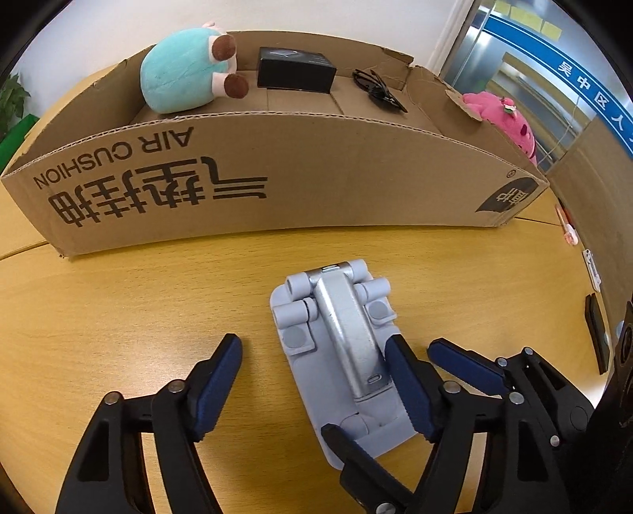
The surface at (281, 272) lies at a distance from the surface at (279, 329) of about 4 centimetres.
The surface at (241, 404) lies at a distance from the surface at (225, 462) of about 4 centimetres.
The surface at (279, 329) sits 11 centimetres from the camera.
